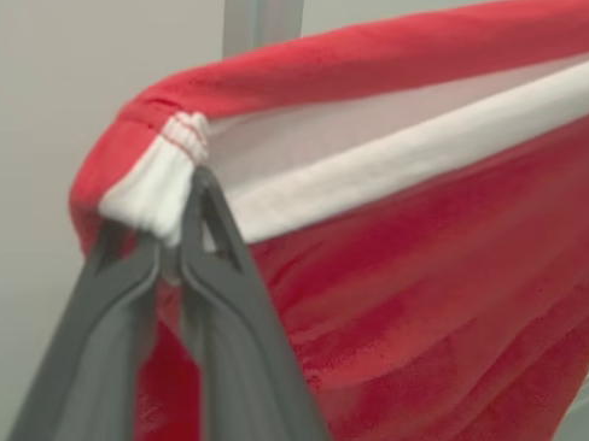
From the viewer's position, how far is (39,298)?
39.0 cm

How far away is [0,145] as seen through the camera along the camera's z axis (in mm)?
326

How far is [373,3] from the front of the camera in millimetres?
440

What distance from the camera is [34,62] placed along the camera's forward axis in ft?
1.033

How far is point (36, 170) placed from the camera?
1.138 feet

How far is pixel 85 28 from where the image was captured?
32.4 centimetres

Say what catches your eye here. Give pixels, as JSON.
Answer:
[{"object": "garment", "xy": [462, 219]}]

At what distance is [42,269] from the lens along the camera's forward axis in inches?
15.05

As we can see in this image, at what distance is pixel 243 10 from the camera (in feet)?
1.248
